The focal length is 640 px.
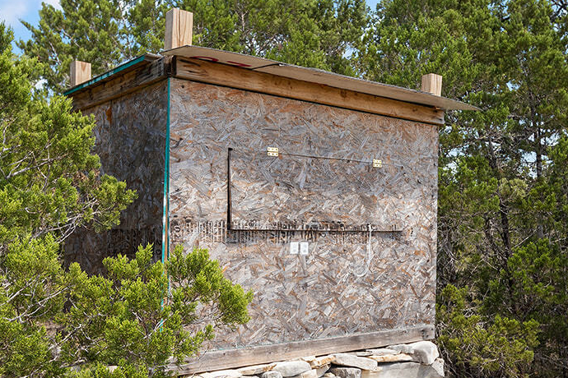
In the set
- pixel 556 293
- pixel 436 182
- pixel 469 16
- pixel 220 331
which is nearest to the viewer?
pixel 220 331

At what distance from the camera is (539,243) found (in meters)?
7.37

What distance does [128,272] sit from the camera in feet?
11.4

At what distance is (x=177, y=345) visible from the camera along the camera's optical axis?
333 centimetres

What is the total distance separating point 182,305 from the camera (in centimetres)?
336

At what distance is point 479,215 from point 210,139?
161 inches

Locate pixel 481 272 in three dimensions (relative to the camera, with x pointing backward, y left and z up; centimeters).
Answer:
(-779, -245, -104)

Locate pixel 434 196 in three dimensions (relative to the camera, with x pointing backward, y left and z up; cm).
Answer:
(-621, -147, -9)

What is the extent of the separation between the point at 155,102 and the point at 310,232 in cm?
157

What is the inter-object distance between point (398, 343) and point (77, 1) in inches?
274

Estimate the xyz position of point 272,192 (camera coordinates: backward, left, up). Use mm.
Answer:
(-5043, 79, -41)

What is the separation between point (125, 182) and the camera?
4970mm

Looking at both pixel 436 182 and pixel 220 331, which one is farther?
pixel 436 182

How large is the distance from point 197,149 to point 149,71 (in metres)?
0.66

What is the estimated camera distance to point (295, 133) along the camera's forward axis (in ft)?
17.1

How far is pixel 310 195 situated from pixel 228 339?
4.46 ft

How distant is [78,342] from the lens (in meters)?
3.67

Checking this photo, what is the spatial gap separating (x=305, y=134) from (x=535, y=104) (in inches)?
156

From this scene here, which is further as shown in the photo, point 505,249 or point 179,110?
point 505,249

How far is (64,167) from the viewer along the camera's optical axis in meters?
4.15

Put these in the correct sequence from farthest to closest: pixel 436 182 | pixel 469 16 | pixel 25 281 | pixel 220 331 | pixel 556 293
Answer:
pixel 469 16, pixel 556 293, pixel 436 182, pixel 220 331, pixel 25 281

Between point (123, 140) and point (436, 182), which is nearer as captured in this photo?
point (123, 140)

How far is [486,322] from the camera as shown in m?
7.45
